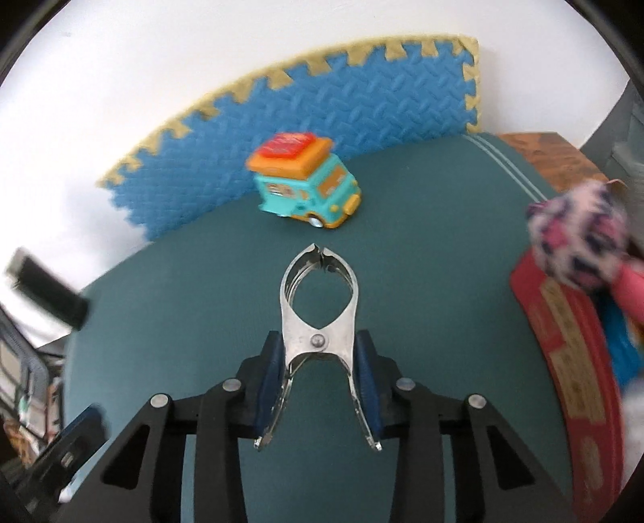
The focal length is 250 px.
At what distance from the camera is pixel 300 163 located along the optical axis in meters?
0.165

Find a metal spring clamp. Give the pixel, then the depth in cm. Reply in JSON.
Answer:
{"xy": [317, 305], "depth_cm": 17.2}

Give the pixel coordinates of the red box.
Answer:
[564, 342]

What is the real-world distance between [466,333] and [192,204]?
369mm

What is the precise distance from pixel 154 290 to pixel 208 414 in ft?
0.799

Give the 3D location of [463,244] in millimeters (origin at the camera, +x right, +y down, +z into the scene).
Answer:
(108, -22, 161)

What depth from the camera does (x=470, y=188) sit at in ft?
0.609

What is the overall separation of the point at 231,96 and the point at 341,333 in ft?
0.914

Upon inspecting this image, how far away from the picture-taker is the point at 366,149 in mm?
292

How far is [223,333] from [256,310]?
33mm

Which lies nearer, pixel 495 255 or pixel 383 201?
pixel 495 255

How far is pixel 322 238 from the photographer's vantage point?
0.669ft

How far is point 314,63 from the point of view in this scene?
0.650 feet

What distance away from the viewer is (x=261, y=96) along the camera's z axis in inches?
8.83

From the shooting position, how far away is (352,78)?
0.216 metres

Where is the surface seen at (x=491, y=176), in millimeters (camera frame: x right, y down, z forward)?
(171, -97, 186)

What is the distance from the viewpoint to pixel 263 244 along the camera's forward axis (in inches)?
8.78

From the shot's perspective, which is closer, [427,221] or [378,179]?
[427,221]
